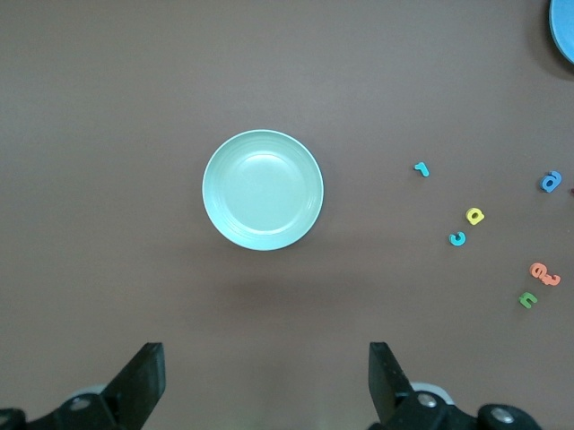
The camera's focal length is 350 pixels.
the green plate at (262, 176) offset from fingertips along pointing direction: 429mm
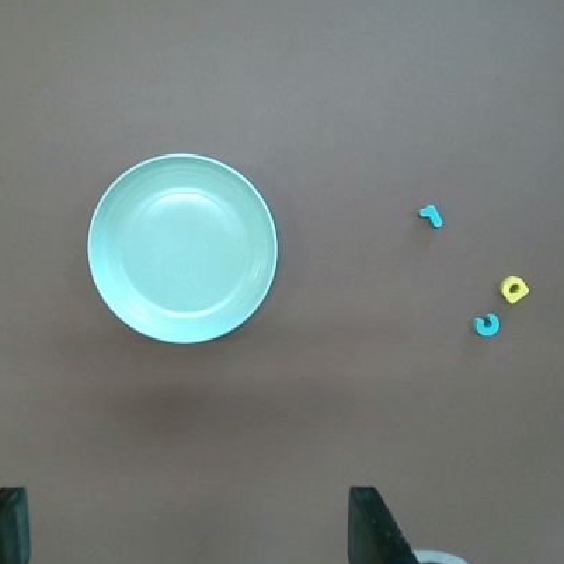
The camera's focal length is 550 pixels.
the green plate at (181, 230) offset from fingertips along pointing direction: 430mm
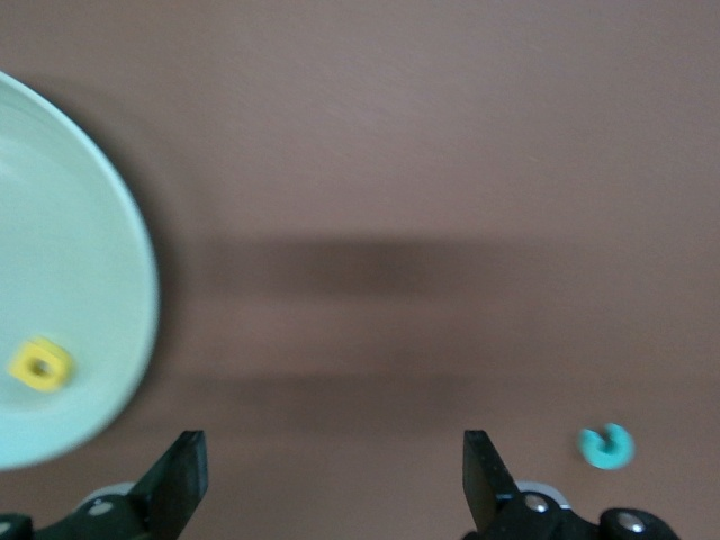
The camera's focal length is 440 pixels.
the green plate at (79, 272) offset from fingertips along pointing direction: 58mm
